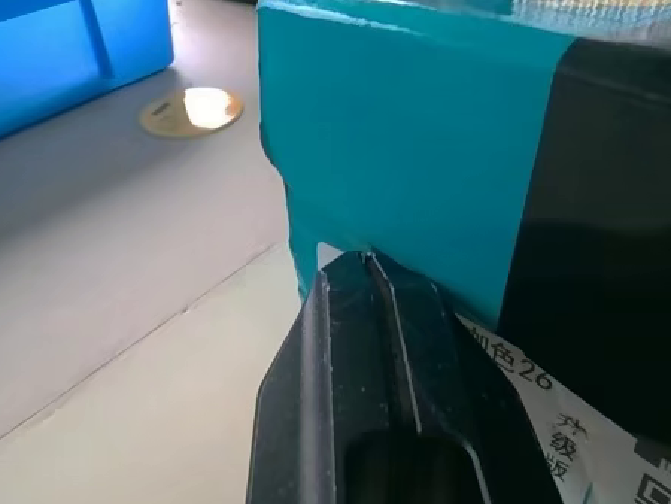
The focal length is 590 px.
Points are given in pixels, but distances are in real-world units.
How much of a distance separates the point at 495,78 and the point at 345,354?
35mm

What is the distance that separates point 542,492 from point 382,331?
0.024 m

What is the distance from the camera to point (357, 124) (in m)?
0.089

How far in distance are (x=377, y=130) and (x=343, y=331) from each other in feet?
0.103

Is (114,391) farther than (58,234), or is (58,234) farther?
(58,234)

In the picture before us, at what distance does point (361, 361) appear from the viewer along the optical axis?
65 mm

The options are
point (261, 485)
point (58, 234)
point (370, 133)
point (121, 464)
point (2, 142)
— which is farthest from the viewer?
point (2, 142)

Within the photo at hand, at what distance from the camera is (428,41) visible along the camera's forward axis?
0.072 m

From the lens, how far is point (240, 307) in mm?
184

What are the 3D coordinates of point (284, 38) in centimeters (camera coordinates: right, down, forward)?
(-0.9, -3.5, 9.7)

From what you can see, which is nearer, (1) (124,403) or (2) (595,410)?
(2) (595,410)

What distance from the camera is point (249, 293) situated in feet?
0.619

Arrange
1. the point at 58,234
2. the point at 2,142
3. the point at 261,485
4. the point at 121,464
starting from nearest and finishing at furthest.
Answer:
the point at 261,485, the point at 121,464, the point at 58,234, the point at 2,142

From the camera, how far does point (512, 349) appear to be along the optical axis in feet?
0.250

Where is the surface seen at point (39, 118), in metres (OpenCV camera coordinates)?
(-0.150, -0.068, 0.293)

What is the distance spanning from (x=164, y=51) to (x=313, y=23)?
0.900 ft

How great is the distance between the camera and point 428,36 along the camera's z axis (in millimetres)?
72

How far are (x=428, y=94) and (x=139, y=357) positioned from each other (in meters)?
0.127

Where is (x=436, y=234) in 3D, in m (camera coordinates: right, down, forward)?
(0.014, -0.002, 0.082)

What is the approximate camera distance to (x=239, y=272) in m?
0.197

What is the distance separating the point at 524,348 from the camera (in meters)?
0.075

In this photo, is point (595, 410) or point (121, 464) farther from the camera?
point (121, 464)
